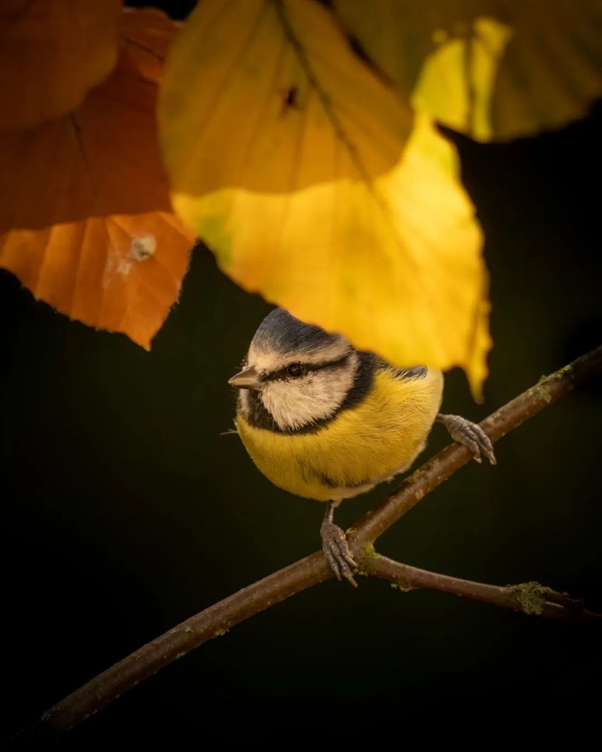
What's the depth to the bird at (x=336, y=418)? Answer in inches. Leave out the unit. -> 11.1
